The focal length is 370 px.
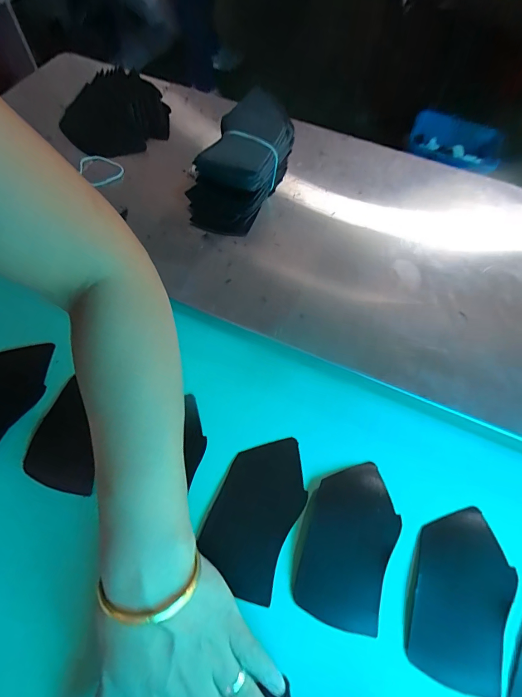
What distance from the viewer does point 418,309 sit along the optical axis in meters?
0.394

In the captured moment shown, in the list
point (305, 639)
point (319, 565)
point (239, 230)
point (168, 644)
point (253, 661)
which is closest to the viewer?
point (168, 644)

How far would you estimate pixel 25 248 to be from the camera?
24.3 centimetres

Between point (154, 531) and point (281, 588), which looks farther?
point (281, 588)

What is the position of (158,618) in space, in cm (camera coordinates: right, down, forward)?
(-6.2, 16.2, 22.0)

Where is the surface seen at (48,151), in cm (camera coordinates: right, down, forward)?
(-13.2, -12.2, 22.7)

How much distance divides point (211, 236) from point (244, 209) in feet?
0.163

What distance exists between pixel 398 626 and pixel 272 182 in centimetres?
45.7

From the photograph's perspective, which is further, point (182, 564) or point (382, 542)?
point (382, 542)

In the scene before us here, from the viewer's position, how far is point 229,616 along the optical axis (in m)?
0.260

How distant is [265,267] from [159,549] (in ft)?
0.970

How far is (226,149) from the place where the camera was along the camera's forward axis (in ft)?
1.307

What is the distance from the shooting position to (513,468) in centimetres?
34.4

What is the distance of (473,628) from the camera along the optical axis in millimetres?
295

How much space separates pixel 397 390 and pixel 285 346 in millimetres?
119

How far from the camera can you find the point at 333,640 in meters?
0.287

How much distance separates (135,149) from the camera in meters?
0.496

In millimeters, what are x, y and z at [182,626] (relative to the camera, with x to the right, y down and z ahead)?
(-50, 177, 233)

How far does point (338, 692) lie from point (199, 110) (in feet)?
2.206

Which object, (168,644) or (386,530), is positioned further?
(386,530)

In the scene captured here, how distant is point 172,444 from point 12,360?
237 mm

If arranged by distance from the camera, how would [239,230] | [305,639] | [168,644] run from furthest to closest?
[239,230] → [305,639] → [168,644]

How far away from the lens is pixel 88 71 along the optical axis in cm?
59.8
